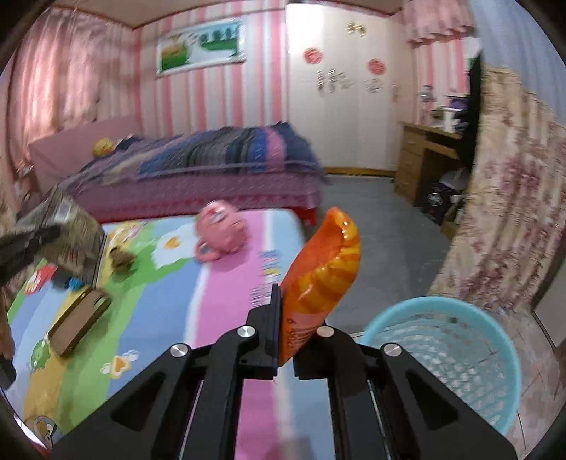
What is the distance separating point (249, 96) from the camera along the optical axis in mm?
2492

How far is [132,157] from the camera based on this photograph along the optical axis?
1.28 m

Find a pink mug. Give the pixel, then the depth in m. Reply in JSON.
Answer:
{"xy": [221, 230], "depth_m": 0.334}

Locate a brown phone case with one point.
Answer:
(80, 323)

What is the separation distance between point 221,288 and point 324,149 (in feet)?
7.75

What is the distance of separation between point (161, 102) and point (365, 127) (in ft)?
9.20

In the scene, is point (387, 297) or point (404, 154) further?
point (404, 154)

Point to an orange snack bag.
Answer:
[321, 269]

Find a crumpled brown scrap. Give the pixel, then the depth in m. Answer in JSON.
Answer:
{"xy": [121, 258], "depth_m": 0.304}

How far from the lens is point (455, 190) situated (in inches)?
51.46

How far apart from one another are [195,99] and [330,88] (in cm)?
181.7

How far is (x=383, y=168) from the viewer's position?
8.082 ft

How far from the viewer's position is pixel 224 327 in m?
0.24

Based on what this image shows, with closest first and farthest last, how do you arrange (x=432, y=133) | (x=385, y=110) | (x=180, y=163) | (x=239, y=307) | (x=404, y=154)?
(x=239, y=307) < (x=180, y=163) < (x=432, y=133) < (x=404, y=154) < (x=385, y=110)

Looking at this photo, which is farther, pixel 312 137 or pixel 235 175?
pixel 312 137

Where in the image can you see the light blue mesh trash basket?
[449,357]

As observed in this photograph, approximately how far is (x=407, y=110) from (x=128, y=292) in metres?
2.99

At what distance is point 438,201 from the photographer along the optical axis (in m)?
1.43

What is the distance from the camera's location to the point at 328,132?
223.7 centimetres

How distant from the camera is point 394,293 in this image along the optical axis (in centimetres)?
89.9

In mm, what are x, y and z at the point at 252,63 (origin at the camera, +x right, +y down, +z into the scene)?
(-424, -2235, 2240)

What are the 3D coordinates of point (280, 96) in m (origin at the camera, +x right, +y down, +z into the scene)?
(-0.049, -1.822, 2.515)
